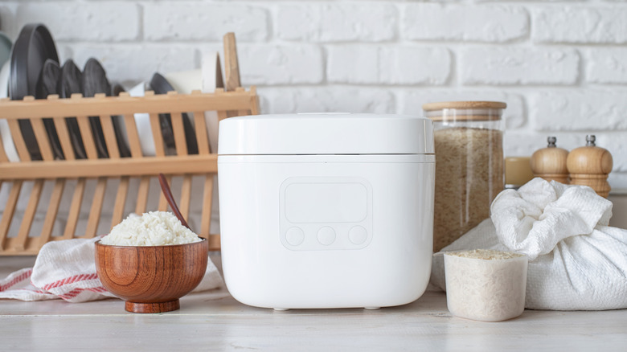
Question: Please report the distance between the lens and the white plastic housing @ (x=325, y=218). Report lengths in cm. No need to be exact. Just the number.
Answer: 96

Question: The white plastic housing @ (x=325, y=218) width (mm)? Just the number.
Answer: 227

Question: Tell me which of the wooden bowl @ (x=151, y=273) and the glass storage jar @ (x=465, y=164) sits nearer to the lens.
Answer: wooden bowl

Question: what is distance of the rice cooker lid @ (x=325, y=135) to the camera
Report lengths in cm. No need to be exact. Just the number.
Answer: 95

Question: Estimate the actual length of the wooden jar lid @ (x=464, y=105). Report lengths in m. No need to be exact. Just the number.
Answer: 0.11

